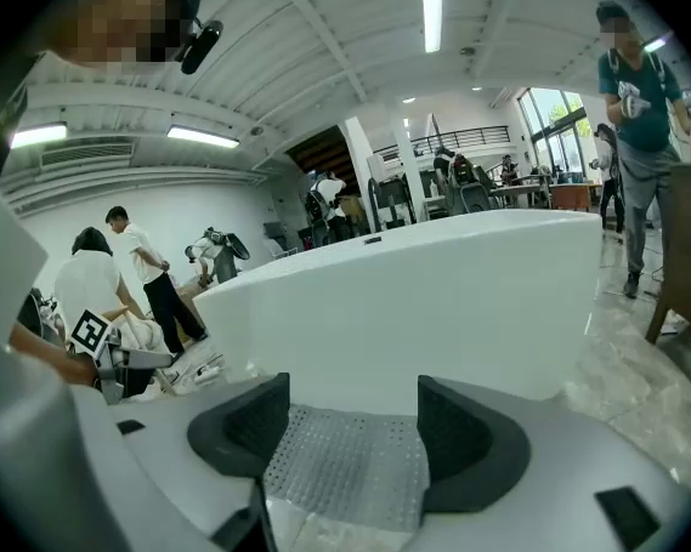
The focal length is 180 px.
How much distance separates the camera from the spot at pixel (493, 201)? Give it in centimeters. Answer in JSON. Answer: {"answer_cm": 236.2}
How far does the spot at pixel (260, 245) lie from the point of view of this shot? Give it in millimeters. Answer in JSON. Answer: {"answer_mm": 4161}
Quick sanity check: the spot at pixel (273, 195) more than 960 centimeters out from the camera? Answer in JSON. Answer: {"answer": false}
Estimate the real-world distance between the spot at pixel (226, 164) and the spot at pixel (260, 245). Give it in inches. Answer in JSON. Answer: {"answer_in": 78.1}
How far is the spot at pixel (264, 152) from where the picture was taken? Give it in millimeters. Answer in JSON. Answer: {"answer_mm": 3397}
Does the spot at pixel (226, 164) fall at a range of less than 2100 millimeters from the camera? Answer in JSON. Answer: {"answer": false}
